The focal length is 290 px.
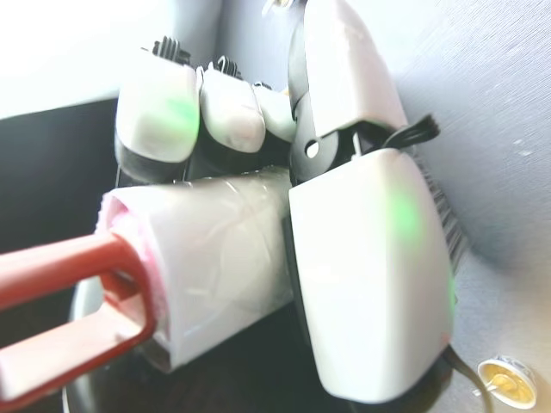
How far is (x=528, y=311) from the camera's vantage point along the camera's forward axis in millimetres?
217

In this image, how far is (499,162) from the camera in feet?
0.635

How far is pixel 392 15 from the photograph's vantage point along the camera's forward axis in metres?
0.219

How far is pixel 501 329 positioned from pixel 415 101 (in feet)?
0.685

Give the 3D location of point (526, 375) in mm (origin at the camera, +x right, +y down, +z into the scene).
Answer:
(195, 120, 222)

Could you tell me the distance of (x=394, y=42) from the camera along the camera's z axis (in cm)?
22.6

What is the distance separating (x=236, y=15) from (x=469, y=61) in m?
0.351

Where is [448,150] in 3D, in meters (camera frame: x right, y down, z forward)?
(0.128, -0.060, 0.222)

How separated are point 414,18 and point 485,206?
14.9 centimetres

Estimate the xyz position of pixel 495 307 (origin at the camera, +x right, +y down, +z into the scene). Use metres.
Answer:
(0.180, 0.069, 0.240)

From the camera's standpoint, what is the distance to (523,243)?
201 millimetres

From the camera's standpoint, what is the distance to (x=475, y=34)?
0.176m

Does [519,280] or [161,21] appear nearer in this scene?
[519,280]

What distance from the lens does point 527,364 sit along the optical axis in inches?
9.15

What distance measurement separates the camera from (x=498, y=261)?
0.223 m

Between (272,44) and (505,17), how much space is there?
10.60 inches

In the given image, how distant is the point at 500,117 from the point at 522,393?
0.725ft

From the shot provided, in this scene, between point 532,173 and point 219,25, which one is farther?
point 219,25

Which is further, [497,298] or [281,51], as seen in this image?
[281,51]

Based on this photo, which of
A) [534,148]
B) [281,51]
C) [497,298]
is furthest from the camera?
[281,51]

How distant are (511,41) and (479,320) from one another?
0.223 metres

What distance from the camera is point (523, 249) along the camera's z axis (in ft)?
0.667

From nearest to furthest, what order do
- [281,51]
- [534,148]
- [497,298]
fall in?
[534,148], [497,298], [281,51]
